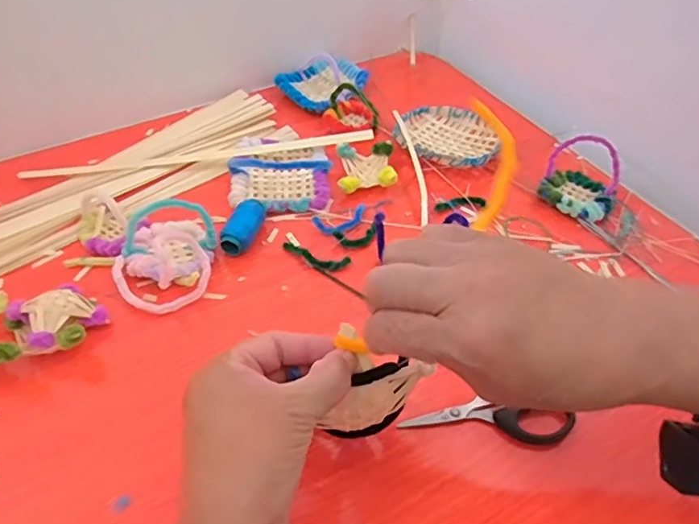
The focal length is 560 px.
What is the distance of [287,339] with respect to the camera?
0.31 meters

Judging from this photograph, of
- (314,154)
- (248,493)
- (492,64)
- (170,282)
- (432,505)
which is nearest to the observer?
(248,493)

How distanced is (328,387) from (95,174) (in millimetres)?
381

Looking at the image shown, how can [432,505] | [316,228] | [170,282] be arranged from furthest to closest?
[316,228], [170,282], [432,505]

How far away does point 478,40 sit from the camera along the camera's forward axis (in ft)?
2.35

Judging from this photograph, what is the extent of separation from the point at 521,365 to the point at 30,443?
318 mm

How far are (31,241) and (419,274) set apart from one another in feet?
1.25

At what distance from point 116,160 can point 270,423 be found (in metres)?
0.39

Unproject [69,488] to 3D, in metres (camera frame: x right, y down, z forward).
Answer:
(-0.174, 0.141, 0.340)

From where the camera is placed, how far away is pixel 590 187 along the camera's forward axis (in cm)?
53.8

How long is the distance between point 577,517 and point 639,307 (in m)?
0.16

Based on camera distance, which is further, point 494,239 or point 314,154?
point 314,154

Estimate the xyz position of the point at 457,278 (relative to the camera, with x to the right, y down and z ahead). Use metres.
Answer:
(0.046, 0.007, 0.240)

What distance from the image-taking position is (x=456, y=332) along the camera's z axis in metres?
0.23

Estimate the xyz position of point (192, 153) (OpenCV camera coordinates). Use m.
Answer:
(-0.157, -0.108, 0.549)

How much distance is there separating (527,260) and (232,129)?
407 mm

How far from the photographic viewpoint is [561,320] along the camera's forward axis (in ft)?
0.78

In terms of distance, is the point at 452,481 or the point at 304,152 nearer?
the point at 452,481

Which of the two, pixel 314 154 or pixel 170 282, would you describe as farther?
pixel 314 154

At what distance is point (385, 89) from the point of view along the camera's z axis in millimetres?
676

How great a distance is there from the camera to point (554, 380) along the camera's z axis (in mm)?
236

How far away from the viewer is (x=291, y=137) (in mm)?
591

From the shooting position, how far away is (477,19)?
69.6cm
